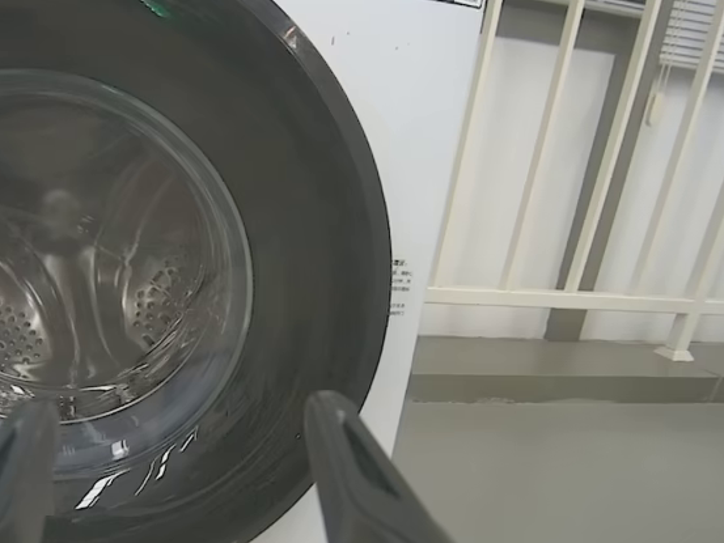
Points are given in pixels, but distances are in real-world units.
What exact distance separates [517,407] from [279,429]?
128.3 centimetres

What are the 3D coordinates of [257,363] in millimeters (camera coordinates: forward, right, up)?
(504, -82, -73)

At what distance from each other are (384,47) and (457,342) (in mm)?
1371

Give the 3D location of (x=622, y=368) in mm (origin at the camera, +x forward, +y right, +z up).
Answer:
(1846, 667, -261)

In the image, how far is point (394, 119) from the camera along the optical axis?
49.1cm

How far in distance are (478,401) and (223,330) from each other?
1.246m

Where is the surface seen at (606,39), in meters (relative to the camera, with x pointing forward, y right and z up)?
(1.739, 0.561, 0.541)

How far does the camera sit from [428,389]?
5.164 feet

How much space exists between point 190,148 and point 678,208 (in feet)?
5.631

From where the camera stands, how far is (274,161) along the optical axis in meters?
0.454

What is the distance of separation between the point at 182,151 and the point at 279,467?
253mm

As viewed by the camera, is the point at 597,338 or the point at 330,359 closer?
the point at 330,359

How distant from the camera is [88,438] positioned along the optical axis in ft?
1.608

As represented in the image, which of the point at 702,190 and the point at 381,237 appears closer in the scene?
the point at 381,237

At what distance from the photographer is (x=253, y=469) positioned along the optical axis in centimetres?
49.4

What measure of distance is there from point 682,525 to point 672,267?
0.809m

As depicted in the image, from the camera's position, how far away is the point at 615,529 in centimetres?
125.3

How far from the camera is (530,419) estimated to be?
163.4 cm

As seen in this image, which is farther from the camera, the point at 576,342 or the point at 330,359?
the point at 576,342

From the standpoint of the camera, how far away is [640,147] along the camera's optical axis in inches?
71.19

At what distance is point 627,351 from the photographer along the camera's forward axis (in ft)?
6.487
